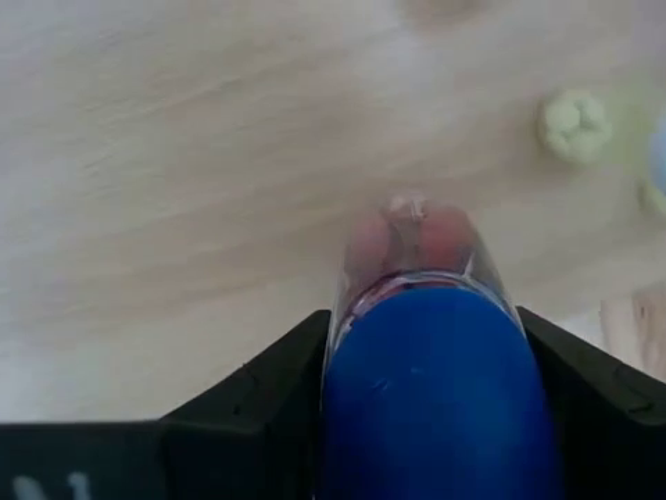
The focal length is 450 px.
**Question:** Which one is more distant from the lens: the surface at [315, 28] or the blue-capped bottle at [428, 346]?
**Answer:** Given the surface at [315, 28] and the blue-capped bottle at [428, 346], the farther one from the lens is the surface at [315, 28].

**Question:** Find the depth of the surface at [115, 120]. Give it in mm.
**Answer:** The z-distance from the camera to the surface at [115, 120] is 133 millimetres.

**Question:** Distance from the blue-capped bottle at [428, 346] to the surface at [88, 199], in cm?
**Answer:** The vector from the surface at [88, 199] to the blue-capped bottle at [428, 346] has a length of 11.7 centimetres.

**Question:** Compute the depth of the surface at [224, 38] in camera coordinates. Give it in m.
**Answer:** The surface at [224, 38] is at a depth of 0.125 metres.

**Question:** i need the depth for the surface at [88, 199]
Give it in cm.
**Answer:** The surface at [88, 199] sits 14.1 centimetres from the camera.

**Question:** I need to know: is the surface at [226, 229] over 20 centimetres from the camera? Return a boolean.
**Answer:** false

